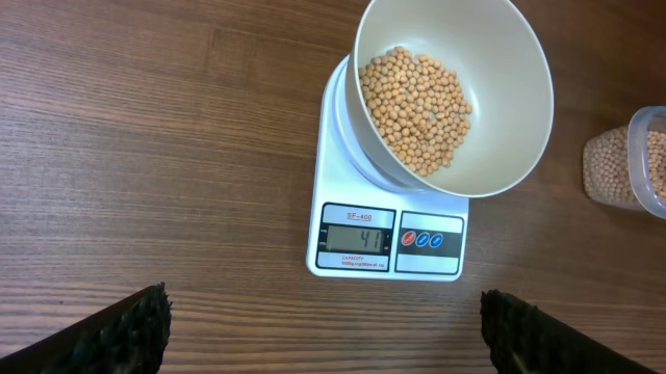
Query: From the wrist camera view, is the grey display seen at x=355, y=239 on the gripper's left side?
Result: no
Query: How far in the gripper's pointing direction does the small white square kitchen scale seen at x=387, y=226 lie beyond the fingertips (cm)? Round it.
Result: roughly 18 cm
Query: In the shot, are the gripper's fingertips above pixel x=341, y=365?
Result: yes
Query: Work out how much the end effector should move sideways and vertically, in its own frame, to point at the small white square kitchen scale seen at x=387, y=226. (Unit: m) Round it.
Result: 0.05 m right / 0.09 m down
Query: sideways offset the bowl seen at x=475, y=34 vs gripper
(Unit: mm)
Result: 120 mm right
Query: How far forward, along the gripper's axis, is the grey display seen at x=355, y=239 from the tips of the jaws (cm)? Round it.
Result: roughly 17 cm
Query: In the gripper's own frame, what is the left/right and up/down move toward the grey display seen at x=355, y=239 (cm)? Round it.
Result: 2 cm right / 9 cm down
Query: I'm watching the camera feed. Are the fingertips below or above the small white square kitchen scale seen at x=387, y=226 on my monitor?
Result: below
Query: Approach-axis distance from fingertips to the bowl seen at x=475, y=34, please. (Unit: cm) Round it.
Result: roughly 24 cm
